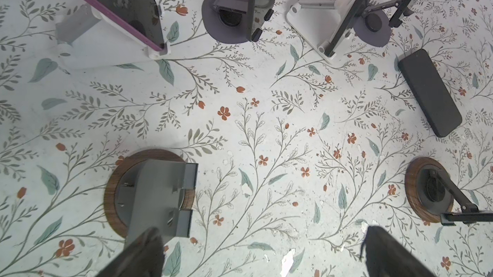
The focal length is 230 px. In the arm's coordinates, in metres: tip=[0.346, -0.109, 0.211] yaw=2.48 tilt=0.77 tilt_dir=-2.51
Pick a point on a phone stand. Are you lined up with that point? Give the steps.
Phone stand: pixel (93, 42)
Where the gripper would land if lowered straight down: (222, 197)
Gap right in the image ≈ -0.156 m
Gap up in the image ≈ 0.166 m
Image right, in the arm's axes = (cos(yaw), sin(yaw)) = (cos(2.48), sin(2.48)) = (-0.789, 0.614)
Image up, in the arm's axes = (-sin(yaw), cos(yaw)) = (-0.614, -0.789)
Move = gap right × image right + gap up × image up = -0.156 × (-0.789, 0.614) + 0.166 × (-0.614, -0.789) = (0.021, -0.227) m
Target = tip + move = (0.346, -0.109) + (0.021, -0.227) = (0.367, -0.336) m
Distance to move = √(0.021² + (-0.227)²) = 0.228 m
Lined up (within 0.02 m)? 0.228 ≥ 0.02, so no
